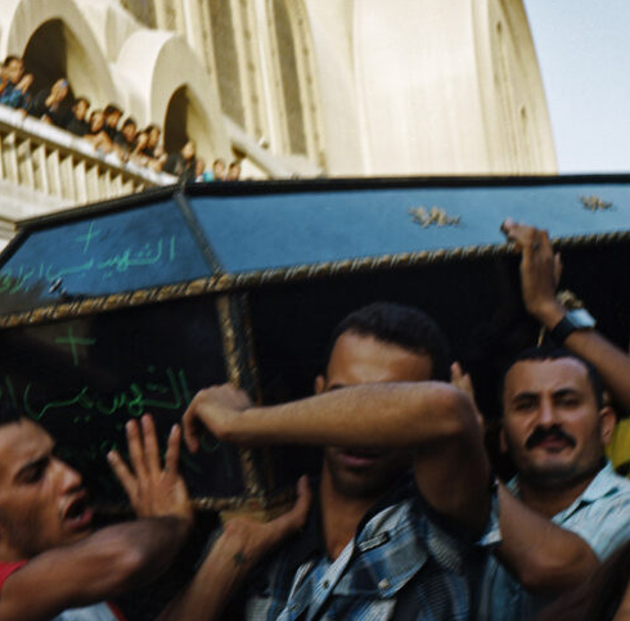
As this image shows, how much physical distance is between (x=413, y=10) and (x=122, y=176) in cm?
1655

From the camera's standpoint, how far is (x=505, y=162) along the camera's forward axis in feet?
82.0

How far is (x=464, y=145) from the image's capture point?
2377 centimetres

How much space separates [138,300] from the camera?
1840mm

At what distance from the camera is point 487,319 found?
2.20 metres

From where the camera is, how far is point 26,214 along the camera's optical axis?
7.76m

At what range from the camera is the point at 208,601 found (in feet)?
5.51

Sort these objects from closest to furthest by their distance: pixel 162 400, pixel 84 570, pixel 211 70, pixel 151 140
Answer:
pixel 84 570 → pixel 162 400 → pixel 151 140 → pixel 211 70

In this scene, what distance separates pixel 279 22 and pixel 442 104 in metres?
4.92

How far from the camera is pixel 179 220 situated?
1.90 m

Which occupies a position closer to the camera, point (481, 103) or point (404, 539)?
point (404, 539)

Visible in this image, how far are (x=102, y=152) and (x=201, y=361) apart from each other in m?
7.70

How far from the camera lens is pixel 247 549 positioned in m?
1.74

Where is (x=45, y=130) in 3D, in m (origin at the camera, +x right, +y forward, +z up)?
(-2.02, 8.29, 1.35)

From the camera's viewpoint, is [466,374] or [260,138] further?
[260,138]

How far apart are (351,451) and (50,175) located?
6.98 meters

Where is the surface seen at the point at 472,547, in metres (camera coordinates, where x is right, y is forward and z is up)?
(0.24, 1.65, -0.36)

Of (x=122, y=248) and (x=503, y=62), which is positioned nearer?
(x=122, y=248)

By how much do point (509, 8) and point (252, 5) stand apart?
12.1m

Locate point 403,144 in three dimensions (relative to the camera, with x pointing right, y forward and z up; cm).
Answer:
(193, 2430, 364)

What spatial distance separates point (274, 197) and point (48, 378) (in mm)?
534

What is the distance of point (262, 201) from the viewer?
2017 millimetres

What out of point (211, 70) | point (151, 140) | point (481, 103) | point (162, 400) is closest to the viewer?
point (162, 400)
